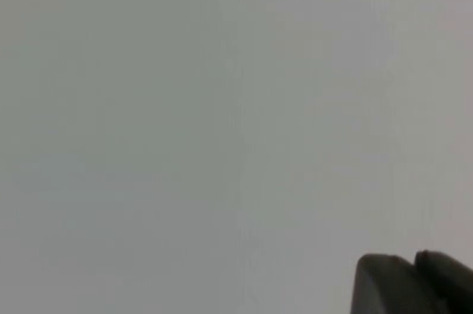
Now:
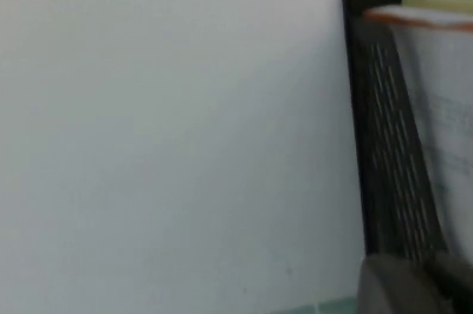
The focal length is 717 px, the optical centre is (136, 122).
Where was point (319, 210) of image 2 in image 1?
out of view
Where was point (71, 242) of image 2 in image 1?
out of view
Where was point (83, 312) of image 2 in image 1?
out of view
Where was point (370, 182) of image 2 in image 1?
out of view
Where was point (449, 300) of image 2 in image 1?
on the gripper
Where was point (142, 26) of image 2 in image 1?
out of view
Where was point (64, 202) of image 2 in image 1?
out of view
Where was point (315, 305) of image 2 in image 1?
out of view
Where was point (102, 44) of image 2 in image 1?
out of view
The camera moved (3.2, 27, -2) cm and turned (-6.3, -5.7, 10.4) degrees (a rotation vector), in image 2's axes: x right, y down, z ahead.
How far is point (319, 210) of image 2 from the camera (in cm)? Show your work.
Same point in image 1: out of view, so can't triangulate
Estimated depth ≈ 60.4 cm
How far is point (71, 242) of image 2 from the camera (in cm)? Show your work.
Same point in image 1: out of view, so can't triangulate
Estimated depth ≈ 59.0 cm
